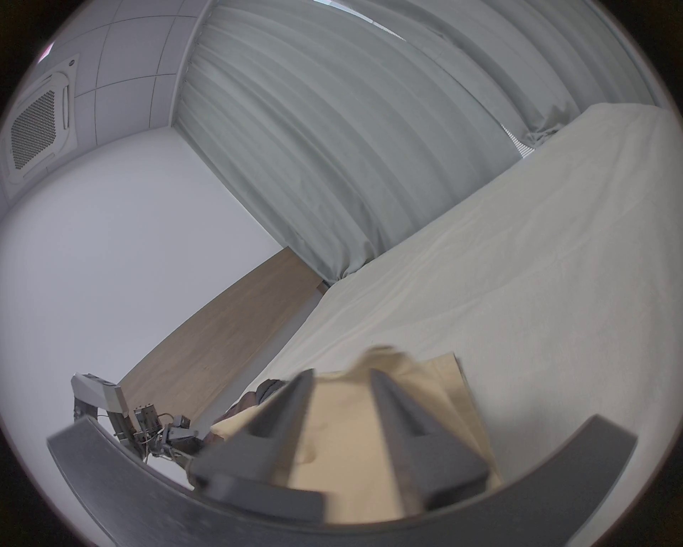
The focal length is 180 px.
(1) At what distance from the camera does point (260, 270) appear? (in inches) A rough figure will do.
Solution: 47
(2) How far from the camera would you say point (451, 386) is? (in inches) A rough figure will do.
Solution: 6
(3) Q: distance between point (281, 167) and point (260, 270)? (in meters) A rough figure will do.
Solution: 0.70
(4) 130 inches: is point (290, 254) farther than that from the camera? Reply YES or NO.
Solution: NO
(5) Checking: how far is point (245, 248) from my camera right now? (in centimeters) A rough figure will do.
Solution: 126
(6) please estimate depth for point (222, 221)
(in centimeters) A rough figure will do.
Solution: 124
